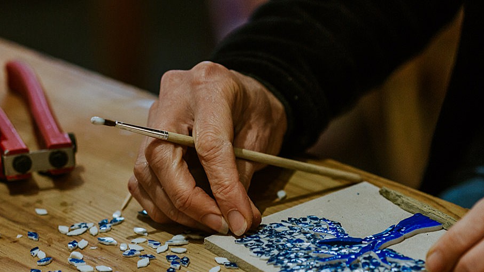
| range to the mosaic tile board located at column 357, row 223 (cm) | 63.4 |
